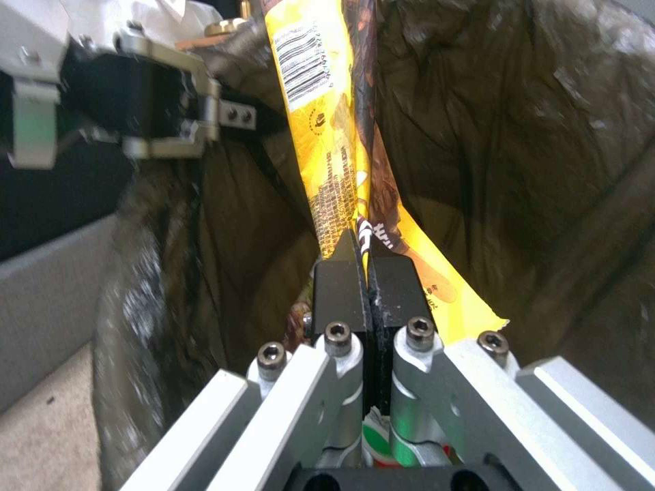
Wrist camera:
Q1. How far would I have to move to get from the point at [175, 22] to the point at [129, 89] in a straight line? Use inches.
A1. Best guess: 28.1 inches.

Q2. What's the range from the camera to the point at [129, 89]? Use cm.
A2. Estimated at 17.4 centimeters.

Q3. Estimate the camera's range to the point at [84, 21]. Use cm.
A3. Somewhere near 61.7 centimeters.

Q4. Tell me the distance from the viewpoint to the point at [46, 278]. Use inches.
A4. Maybe 22.5 inches.

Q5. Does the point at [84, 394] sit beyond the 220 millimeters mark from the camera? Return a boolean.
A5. True

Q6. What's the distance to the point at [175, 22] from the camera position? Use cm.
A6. 76.1 centimeters, roughly.

